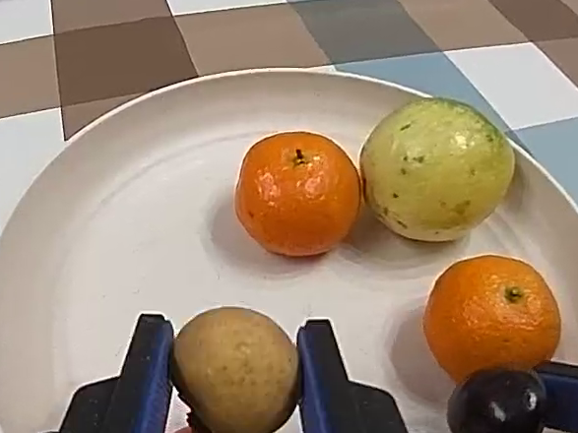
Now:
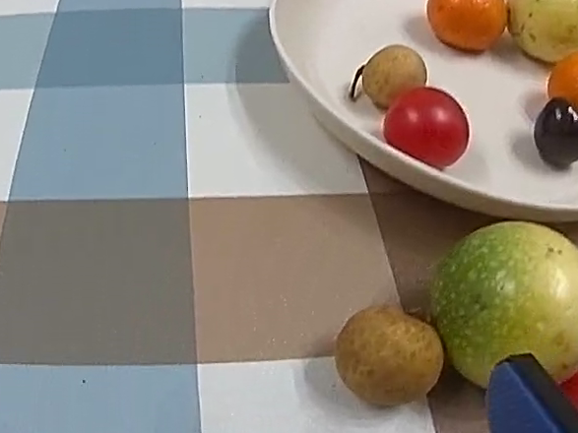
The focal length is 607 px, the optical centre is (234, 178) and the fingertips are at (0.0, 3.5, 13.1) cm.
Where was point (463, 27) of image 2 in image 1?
[290, 231]
